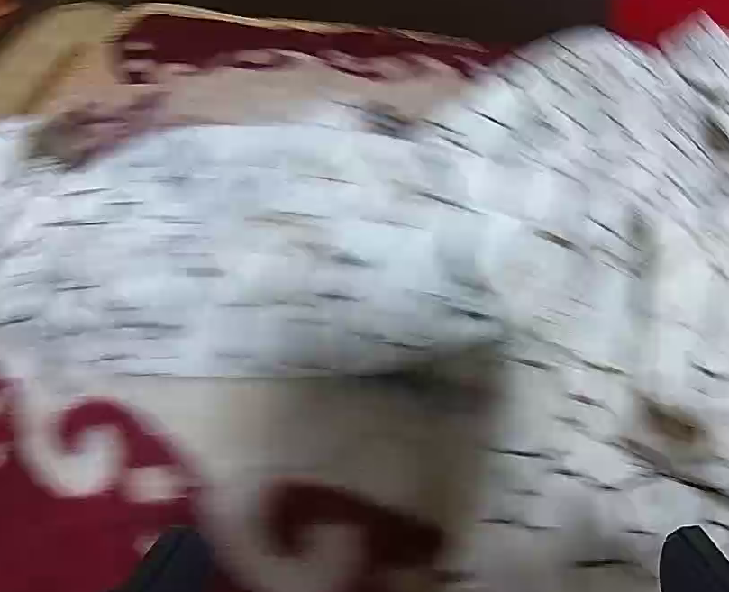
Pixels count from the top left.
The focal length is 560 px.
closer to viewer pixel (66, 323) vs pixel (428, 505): Pixel (428, 505).
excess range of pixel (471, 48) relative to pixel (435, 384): 16.6 centimetres.
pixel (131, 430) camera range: 18.9 centimetres.
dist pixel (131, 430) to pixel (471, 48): 31.7 centimetres.
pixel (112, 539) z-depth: 16.8 centimetres.
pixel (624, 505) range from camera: 14.0 centimetres.
